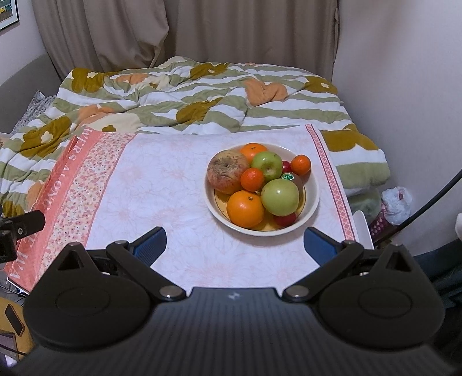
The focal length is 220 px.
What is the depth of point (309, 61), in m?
1.360
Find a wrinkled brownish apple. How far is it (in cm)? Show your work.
Position in the image: (227, 171)
Edge pixels: (220, 193), (234, 149)
Span in the image = √((234 - 220)² + (193 - 149)²) = 46 px
True span ≈ 7.7 cm
Depth = focal length × true span / span in the image = 220 × 7.7 / 46 = 36.8 cm
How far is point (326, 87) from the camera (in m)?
1.060
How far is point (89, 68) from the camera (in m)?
1.232
